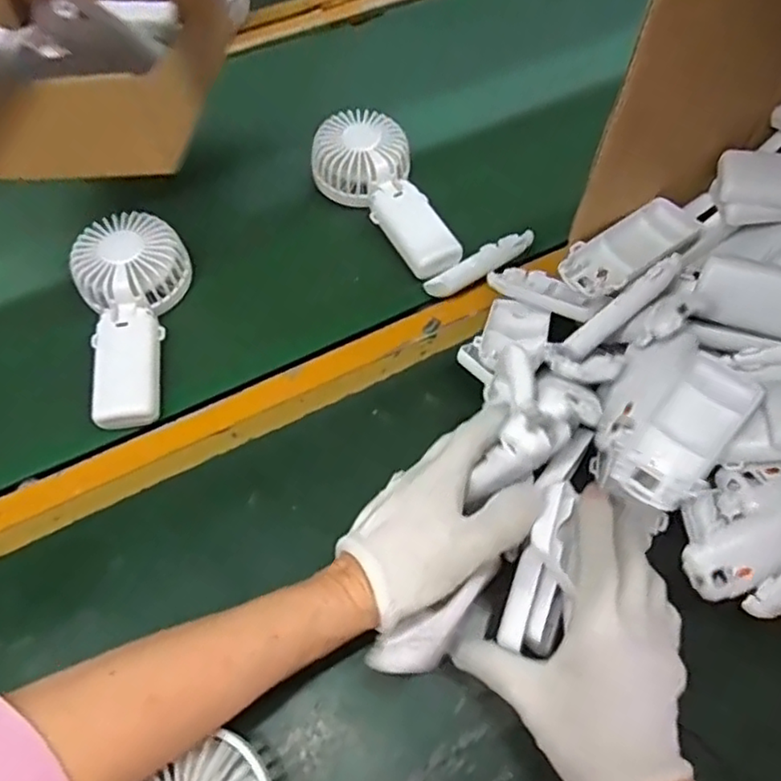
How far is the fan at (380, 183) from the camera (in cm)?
55.2
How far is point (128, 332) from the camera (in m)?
0.472
